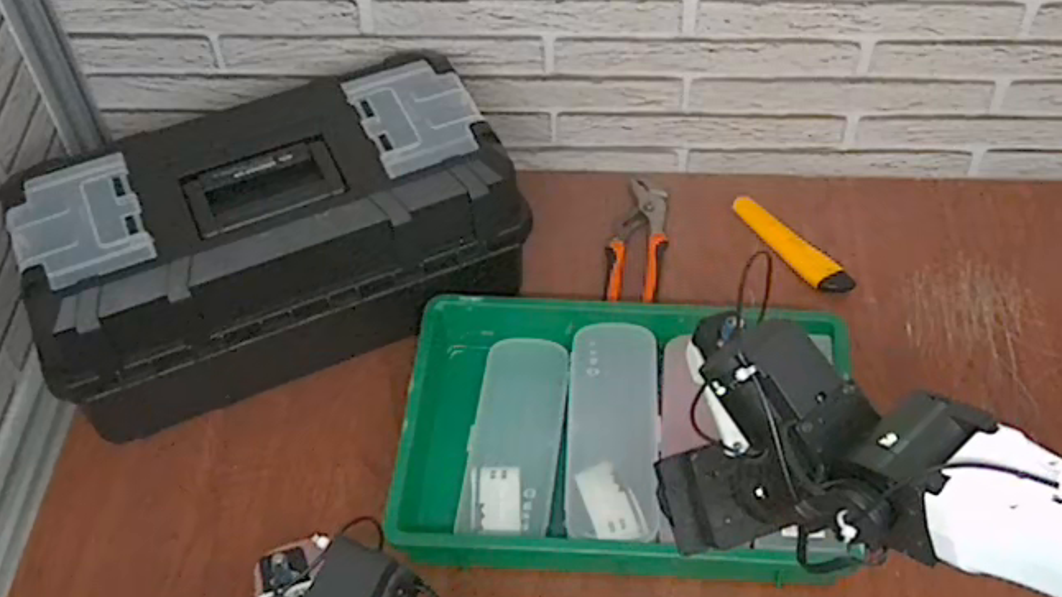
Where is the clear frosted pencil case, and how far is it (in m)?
(507, 487), 0.980 m
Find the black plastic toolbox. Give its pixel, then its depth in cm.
(155, 268), 92.8 cm
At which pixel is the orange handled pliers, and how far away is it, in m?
(653, 203), 1.205 m
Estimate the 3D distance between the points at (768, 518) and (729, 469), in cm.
4.6
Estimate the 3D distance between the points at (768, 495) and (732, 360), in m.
0.10
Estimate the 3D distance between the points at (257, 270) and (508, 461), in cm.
26.2
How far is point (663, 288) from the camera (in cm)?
114.2
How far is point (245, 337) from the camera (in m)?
0.98
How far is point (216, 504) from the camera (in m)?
1.00
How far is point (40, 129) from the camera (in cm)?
114.5
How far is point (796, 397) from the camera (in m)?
0.66
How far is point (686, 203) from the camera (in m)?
1.22
